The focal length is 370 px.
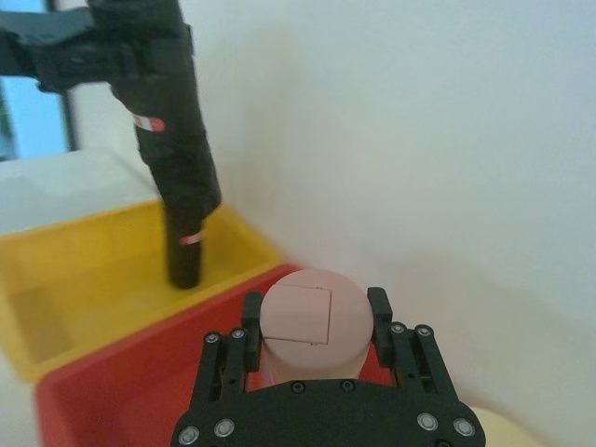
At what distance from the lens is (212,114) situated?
1.433ft

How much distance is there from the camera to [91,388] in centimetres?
26.5

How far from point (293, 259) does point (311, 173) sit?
101mm

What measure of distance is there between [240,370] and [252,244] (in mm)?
282

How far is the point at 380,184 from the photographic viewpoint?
12.15 inches

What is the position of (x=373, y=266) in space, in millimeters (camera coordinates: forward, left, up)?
(337, -68, -40)

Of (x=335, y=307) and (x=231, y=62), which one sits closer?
(x=335, y=307)

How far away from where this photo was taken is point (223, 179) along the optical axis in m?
0.457

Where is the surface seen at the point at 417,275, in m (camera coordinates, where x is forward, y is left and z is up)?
(0.306, -0.099, -0.043)

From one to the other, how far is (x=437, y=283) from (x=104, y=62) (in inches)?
10.92

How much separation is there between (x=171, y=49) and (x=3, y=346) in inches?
9.25

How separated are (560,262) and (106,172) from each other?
2.030ft

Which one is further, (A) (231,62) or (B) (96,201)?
(B) (96,201)

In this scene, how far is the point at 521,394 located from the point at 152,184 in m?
0.554

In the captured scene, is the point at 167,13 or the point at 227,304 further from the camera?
the point at 227,304

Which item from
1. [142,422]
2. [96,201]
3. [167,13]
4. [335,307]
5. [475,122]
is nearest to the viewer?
[335,307]

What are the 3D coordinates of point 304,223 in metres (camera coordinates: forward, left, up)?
(0.383, -0.004, 0.000)

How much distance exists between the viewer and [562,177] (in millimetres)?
216

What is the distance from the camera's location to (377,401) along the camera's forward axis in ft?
0.346

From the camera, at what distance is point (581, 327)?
0.229m

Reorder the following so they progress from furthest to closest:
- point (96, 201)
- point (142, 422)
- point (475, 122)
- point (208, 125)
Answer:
point (96, 201), point (208, 125), point (142, 422), point (475, 122)

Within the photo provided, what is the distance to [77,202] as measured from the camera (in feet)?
1.718

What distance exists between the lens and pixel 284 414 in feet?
0.340
